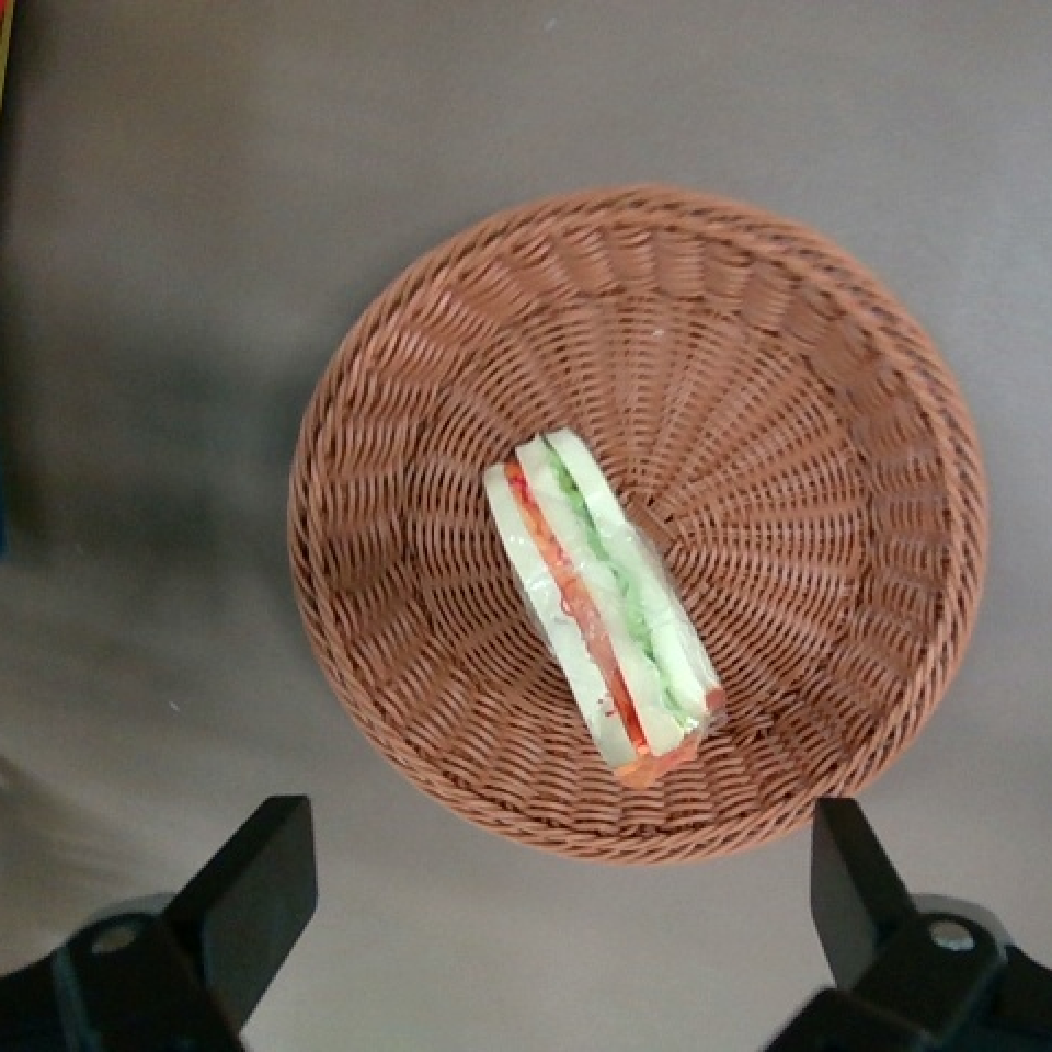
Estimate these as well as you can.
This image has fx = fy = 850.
With the gripper opened to 660 mm, will the basket fit between the fingers?
(A) Yes
(B) No
(A)
which one is more distant the sandwich or the basket
(A) the basket
(B) the sandwich
(A)
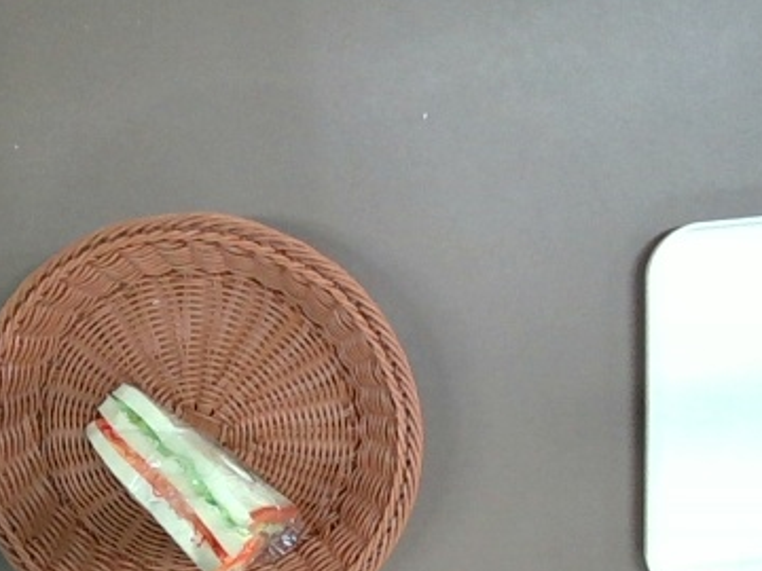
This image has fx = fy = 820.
With the gripper opened to 100 mm, will the sandwich fit between the fingers?
(A) No
(B) Yes
(B)
